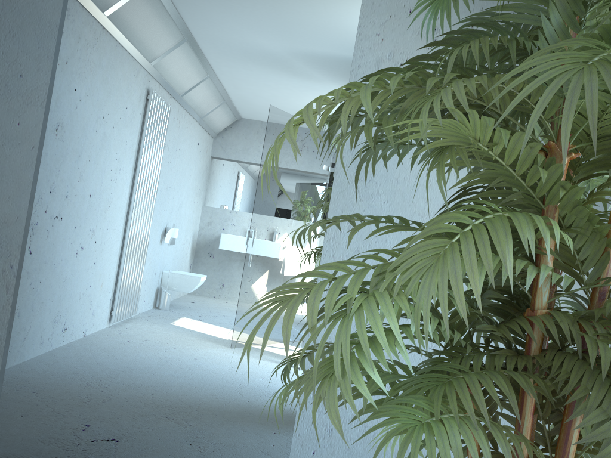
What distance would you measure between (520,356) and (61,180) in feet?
5.70

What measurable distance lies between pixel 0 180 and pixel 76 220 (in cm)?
31

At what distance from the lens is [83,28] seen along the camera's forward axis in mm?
1983

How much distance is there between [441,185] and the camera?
2.58 ft

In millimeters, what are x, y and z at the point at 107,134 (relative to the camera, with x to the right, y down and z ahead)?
(-740, -353, 1974)

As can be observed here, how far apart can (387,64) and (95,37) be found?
3.59 feet

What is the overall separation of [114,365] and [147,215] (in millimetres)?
566

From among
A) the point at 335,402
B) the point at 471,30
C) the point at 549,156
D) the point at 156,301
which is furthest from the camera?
the point at 156,301

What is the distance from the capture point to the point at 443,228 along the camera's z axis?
0.71 m

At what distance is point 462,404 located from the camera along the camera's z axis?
759 millimetres

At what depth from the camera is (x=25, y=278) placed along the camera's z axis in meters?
1.96

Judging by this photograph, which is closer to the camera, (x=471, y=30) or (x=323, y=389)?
(x=323, y=389)

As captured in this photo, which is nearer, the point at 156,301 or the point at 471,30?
the point at 471,30

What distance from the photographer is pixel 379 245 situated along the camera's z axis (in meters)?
1.93

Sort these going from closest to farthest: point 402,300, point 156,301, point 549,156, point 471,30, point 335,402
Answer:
point 335,402 < point 402,300 < point 549,156 < point 471,30 < point 156,301

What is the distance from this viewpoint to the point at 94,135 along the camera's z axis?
1.97 meters

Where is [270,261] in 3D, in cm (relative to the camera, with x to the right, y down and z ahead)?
(-13, 12, 195)

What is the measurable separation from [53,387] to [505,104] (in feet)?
6.08

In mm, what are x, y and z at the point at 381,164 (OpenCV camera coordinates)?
(278, -237, 1936)

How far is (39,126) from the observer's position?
6.44 ft

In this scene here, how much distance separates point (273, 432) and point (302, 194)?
0.88 metres

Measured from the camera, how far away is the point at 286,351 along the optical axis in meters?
0.67

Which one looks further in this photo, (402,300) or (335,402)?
(402,300)
